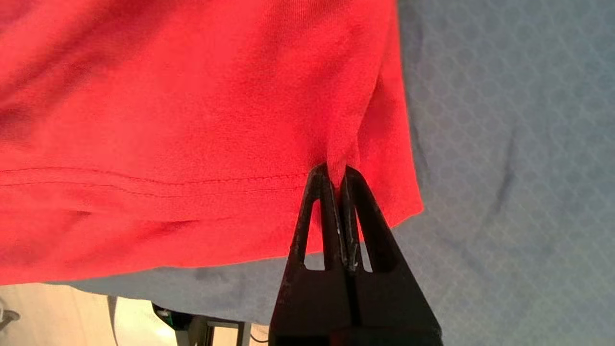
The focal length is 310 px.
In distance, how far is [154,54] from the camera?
0.418ft

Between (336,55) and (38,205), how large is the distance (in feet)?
0.553

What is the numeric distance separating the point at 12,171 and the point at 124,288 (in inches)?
4.34

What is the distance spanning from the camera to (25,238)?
0.172 m

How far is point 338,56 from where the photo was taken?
12.3 centimetres

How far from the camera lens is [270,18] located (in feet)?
0.390

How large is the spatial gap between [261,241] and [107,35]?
114 mm

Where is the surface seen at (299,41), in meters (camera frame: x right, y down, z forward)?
(-0.004, -0.052, 0.121)

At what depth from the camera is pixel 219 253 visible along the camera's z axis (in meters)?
0.166

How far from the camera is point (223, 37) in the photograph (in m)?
0.121

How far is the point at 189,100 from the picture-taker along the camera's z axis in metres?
0.135

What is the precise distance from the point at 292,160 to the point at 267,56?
0.152 feet

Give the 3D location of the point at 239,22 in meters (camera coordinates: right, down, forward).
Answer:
(-0.027, -0.059, 0.119)

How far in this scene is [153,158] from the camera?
0.147 m

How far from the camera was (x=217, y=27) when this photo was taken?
0.120 metres

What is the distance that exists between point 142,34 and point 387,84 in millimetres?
102

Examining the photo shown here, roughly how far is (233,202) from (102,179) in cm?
6.8

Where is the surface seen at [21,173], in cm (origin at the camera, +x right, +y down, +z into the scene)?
(-14.2, 0.0, 15.1)
